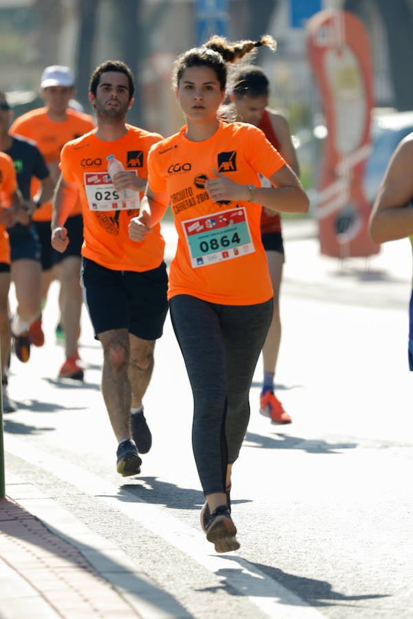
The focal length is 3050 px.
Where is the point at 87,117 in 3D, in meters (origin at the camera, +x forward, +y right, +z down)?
(24.09, -0.94, -1.51)

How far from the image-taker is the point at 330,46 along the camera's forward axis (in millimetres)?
40250

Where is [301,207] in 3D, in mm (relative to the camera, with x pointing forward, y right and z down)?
(11492, 359, -385)

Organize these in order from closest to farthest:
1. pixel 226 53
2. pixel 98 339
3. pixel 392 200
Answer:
pixel 392 200 < pixel 226 53 < pixel 98 339

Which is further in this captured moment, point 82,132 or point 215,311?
point 82,132

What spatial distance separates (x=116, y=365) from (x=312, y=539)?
281 cm

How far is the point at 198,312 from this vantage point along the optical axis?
11422 mm

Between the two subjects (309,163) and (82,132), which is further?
(309,163)

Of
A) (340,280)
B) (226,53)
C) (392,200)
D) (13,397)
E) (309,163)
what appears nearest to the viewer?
(392,200)

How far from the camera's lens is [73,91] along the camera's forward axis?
23453 mm

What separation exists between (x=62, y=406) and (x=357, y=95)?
854 inches

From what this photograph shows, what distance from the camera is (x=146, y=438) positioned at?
15.4 m

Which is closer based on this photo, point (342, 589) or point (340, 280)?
point (342, 589)

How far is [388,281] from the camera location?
117 ft

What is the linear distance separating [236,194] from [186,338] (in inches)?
25.3

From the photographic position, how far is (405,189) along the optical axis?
10.3 meters

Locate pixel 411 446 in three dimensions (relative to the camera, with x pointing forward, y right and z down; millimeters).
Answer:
(15891, 1071, 716)

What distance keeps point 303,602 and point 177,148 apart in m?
2.41

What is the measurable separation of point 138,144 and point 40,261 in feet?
27.3

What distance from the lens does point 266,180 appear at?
17.8 metres

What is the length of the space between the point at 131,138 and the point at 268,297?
3681 millimetres

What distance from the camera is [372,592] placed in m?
10.2

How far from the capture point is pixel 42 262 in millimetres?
23406
